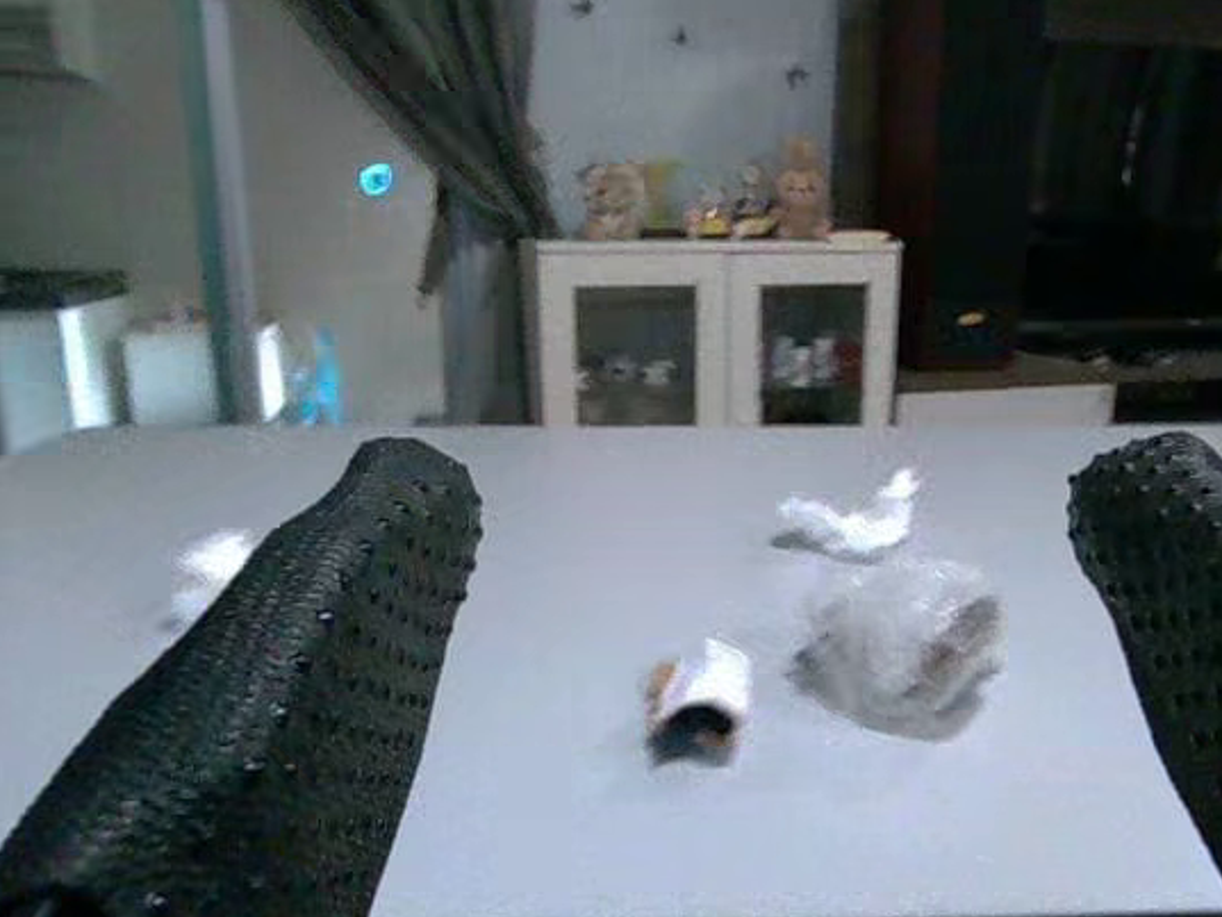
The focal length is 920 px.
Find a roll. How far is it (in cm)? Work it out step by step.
Pixel: (699, 699)
Edges: (647, 703), (749, 703)
Apparent span = 749 - 647 = 102 px
Actual span ≈ 4.3 cm
Distance = focal length · actual span / apparent span = 920 · 4.3 / 102 = 38.8 cm
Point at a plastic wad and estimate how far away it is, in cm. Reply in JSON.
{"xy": [900, 649], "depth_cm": 39.3}
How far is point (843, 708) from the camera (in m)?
0.392
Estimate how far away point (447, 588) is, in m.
0.090
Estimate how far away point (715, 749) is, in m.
0.363
